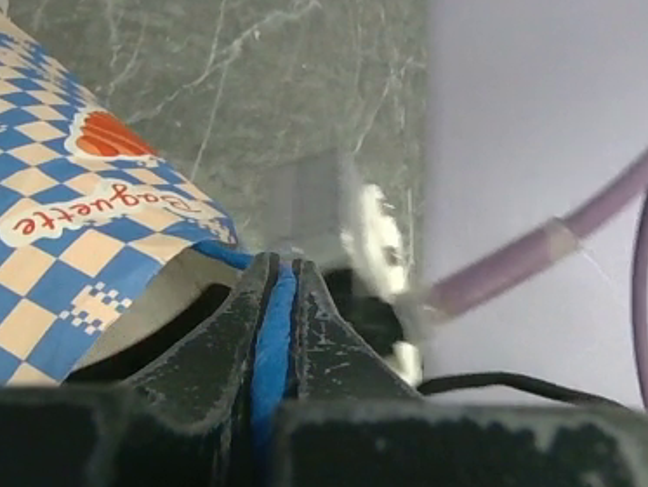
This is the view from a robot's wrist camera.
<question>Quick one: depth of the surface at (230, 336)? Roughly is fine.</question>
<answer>Approximately 0.10 m.</answer>
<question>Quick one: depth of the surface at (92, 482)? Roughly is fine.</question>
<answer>Approximately 0.04 m.</answer>
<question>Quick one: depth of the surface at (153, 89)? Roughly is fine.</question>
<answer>Approximately 0.58 m.</answer>
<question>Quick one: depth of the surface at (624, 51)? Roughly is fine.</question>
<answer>Approximately 0.82 m.</answer>
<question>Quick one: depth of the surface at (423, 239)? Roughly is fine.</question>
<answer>Approximately 0.96 m.</answer>
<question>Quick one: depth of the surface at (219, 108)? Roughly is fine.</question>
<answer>Approximately 0.64 m.</answer>
